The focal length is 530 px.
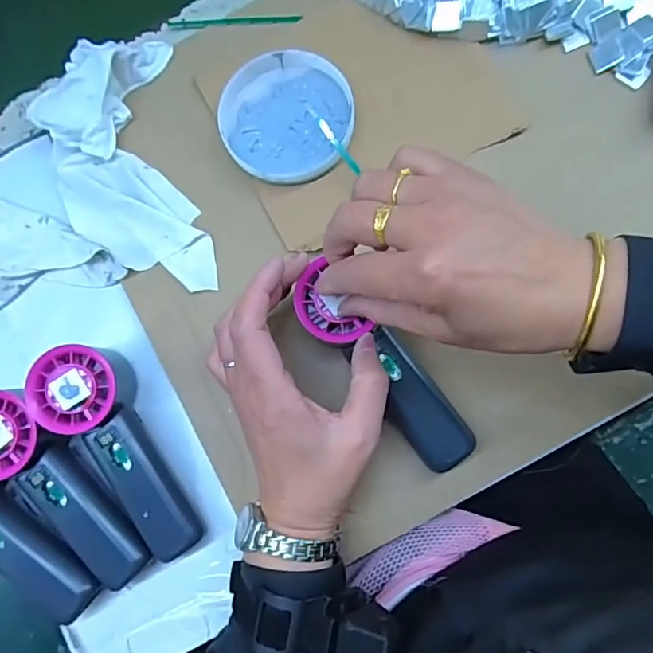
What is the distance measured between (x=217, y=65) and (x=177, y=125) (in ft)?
0.186

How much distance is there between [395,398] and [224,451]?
0.433ft

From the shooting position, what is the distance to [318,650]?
0.998 feet

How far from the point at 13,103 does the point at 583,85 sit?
0.458 meters

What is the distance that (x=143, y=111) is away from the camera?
0.428m

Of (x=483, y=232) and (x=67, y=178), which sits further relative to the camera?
(x=67, y=178)

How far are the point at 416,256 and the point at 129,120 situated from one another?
29.7 centimetres

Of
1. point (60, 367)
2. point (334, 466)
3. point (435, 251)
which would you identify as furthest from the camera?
point (60, 367)

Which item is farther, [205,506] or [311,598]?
[205,506]

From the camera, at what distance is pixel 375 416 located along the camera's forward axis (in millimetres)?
306

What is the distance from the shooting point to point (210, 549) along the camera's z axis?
37.1cm

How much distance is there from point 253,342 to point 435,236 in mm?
114

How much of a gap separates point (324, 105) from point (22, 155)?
246 mm

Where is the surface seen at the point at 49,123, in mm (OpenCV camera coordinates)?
(-209, -153, 403)

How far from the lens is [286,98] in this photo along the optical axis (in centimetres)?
41.6

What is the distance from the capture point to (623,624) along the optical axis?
0.691 ft

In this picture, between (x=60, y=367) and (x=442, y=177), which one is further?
(x=60, y=367)

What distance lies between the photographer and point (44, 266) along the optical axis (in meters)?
0.410

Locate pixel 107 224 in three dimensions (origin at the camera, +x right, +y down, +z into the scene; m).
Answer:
(-0.167, -0.078, 0.405)

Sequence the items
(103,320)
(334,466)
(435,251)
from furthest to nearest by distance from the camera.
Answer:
(103,320) → (334,466) → (435,251)

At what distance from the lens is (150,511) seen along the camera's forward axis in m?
0.347

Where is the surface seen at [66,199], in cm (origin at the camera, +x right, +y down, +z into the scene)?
(-20.3, -9.9, 41.5)

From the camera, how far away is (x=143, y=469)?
1.152 ft
